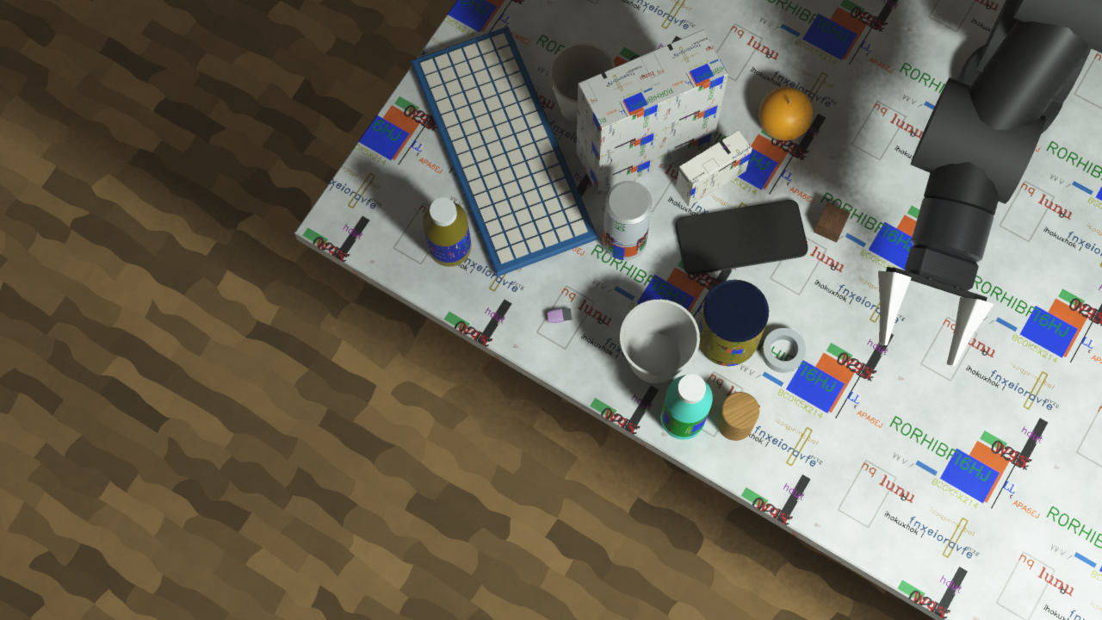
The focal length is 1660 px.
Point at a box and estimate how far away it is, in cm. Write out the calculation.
Position in the image: (713, 168)
Edge pixels: (676, 191), (749, 145)
Size in the image = √((749 - 676)² + (191 - 145)²) = 86 px
True size ≈ 10.2 cm
Depth = focal length · true size / size in the image = 1660 · 10.2 / 86 = 196.9 cm
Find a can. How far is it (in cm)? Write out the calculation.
Position in the image: (732, 322)
Edge pixels: (701, 310), (761, 334)
Size in the image = √((761 - 701)² + (334 - 310)²) = 65 px
True size ≈ 7.2 cm
Depth = focal length · true size / size in the image = 1660 · 7.2 / 65 = 183.9 cm
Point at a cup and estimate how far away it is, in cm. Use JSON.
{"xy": [576, 71], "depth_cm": 203.8}
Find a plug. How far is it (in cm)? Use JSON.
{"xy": [559, 315], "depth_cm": 197.2}
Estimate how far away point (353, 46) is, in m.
3.06
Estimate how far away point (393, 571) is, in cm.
277.4
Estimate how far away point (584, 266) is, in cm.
200.1
